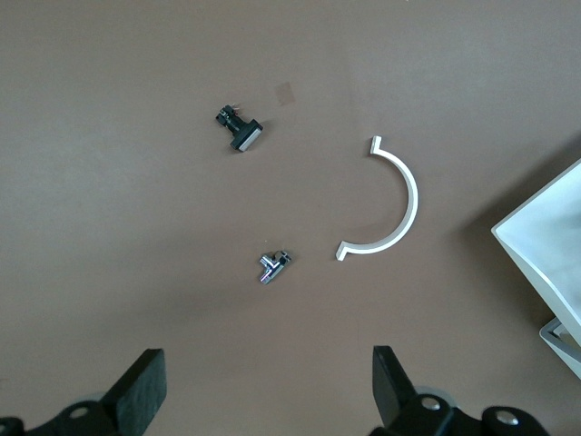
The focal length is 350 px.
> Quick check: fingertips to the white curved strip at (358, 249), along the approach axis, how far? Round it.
38 centimetres
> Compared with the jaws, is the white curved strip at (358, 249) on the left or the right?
right
